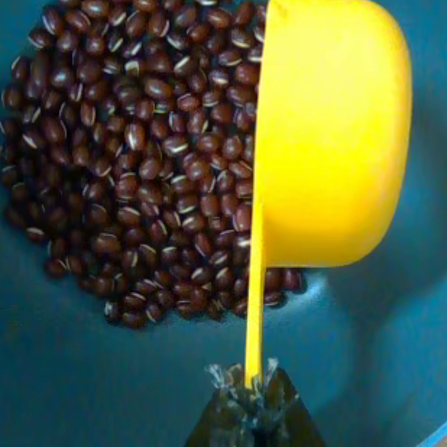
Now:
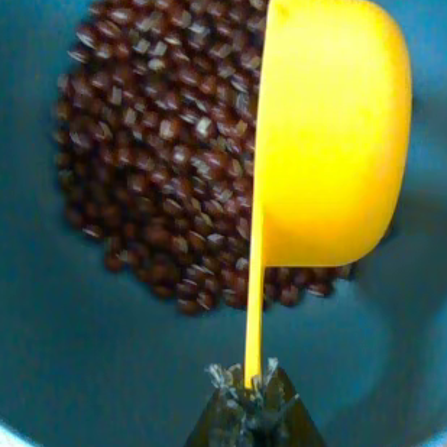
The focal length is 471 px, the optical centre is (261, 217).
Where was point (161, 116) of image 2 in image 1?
[127, 121]
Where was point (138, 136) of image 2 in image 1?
[98, 139]
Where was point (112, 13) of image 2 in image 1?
[85, 6]
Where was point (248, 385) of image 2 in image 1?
on the gripper
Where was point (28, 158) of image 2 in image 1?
out of view
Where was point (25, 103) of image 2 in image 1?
out of view
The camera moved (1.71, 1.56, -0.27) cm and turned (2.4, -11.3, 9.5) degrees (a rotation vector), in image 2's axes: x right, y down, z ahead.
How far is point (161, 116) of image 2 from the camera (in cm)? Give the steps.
Match in image 1: (127, 121)
Lens distortion: small
Without the rotation = (127, 121) rotated by (-2.4, 11.3, -9.5) degrees = (212, 159)
Shift in x = 212 - 161 = 51 px
Pixels from centre = 212 - 261 = -49 px
Depth = (focal length * move right - pixels from centre * move ahead) / shift = (471 * 1.71 - (-49) * (-0.27)) / 51 = (805.41 - 13.23) / 51 = 792.18 / 51 = 15.5 cm
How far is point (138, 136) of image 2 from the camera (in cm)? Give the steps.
Match in image 1: (98, 139)
Lens distortion: small
Without the rotation = (98, 139) rotated by (-2.4, 11.3, -9.5) degrees = (188, 181)
Shift in x = 188 - 138 = 50 px
Pixels from centre = 188 - 261 = -73 px
Depth = (focal length * move right - pixels from centre * move ahead) / shift = (471 * 1.71 - (-73) * (-0.27)) / 50 = (805.41 - 19.71) / 50 = 785.7 / 50 = 15.7 cm
